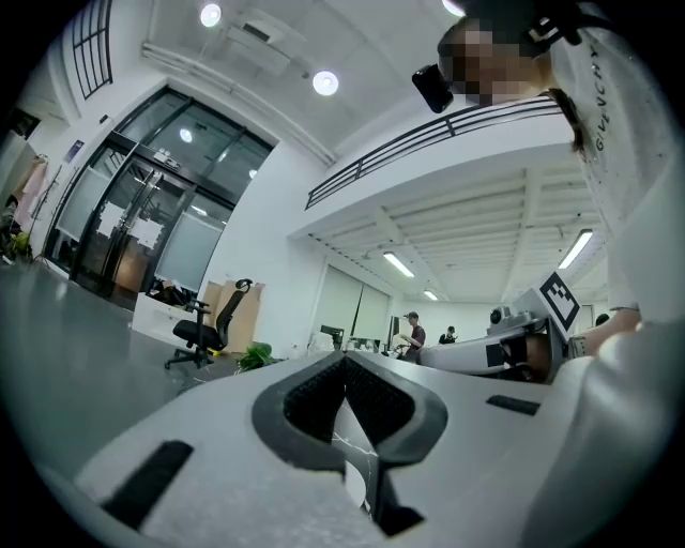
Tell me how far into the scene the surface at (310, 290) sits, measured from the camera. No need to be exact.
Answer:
369 centimetres
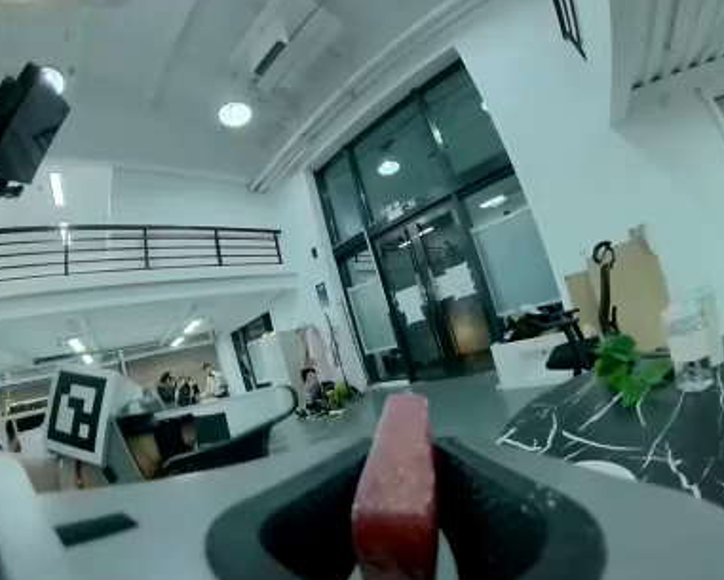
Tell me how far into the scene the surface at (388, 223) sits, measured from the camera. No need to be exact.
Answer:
453 centimetres
